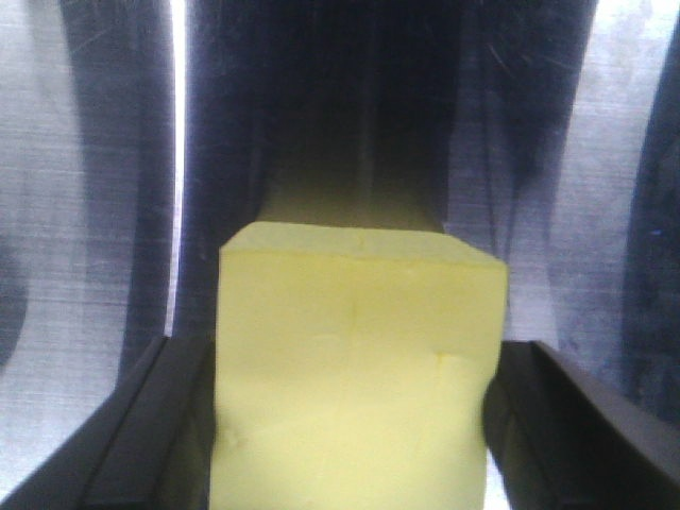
Relative to the camera, is pixel (525, 307) nearer than pixel (130, 477)? (Y/N)

N

What is the distance between the camera and pixel (420, 377)?

9.7 cm

Camera distance of pixel (503, 210)?

17.0 cm

How far is pixel (498, 375) from where the picture was taken?

9.8 cm

From the viewpoint of this shot, is pixel (616, 378) under 31 cm away? (Y/N)

Y

depth from camera for pixel (282, 354)

9.6 cm

Using depth, how far is pixel (130, 477) from pixel (420, 377)?

5.1 cm

